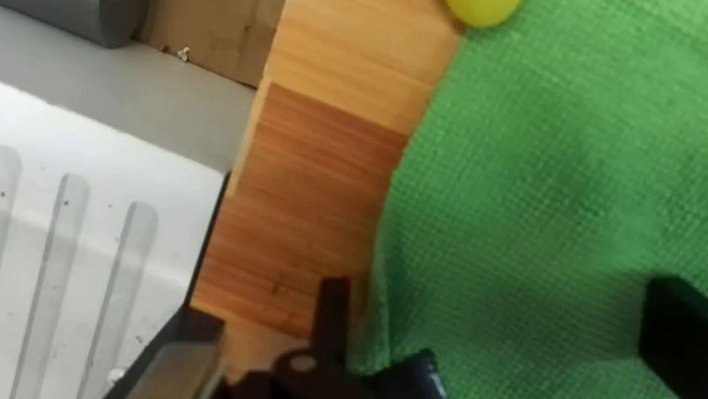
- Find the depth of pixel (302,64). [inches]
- The range from the camera to pixel (302,64) is 5.6 in.
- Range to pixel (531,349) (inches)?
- In camera coordinates, pixel (531,349) has a depth of 5.9 in.
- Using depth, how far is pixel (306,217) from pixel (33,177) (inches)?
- The Euclidean distance from pixel (306,217) to pixel (33,177) measures 2.9 in.
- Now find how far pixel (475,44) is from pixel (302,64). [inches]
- The estimated distance from pixel (475,44) to pixel (302,64) is 1.4 in.
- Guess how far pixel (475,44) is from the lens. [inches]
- Pixel (475,44) sits 5.3 in from the camera.
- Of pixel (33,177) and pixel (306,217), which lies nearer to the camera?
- Depth-wise, of pixel (33,177) and pixel (306,217), the nearer is pixel (306,217).
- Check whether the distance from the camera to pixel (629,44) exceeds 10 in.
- Nope.
